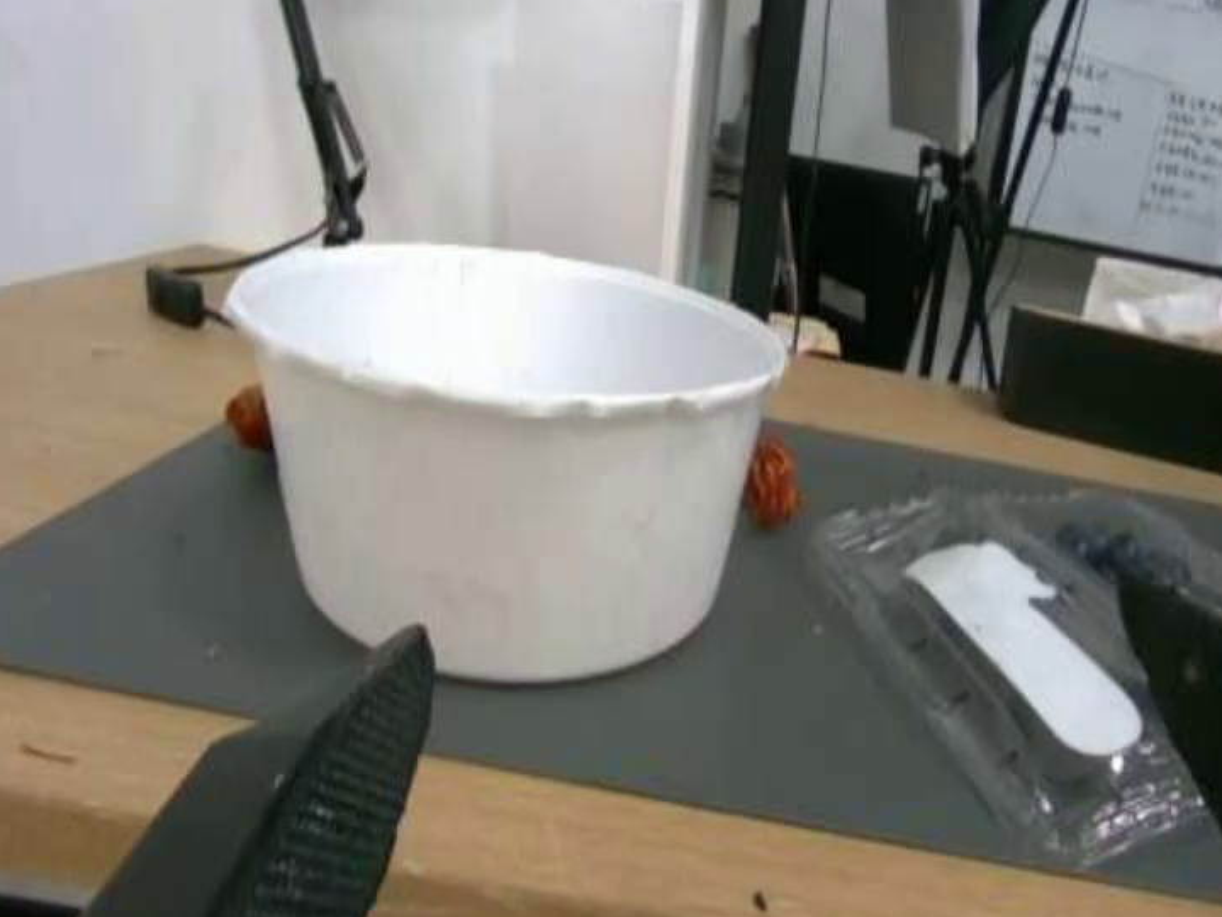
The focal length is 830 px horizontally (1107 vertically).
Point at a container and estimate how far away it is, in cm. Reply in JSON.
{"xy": [513, 435], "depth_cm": 26.3}
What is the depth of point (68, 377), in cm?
49.3
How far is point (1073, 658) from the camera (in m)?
0.324
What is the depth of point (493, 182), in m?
0.797
